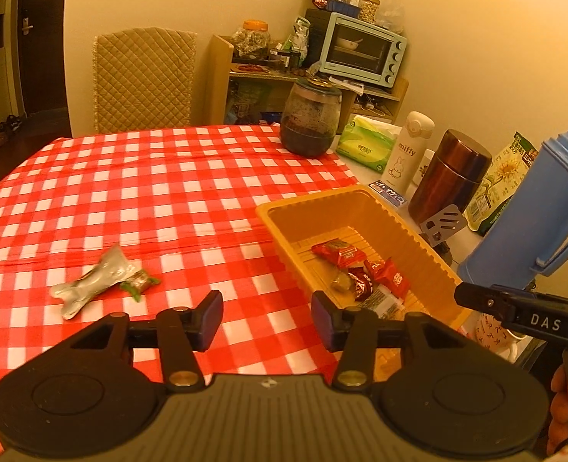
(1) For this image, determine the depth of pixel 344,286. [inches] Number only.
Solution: 14.5
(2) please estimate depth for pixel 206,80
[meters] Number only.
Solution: 1.233
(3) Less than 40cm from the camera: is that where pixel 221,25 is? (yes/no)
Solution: no
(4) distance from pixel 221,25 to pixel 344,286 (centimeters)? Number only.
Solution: 128.8
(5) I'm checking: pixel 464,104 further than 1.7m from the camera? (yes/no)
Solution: no
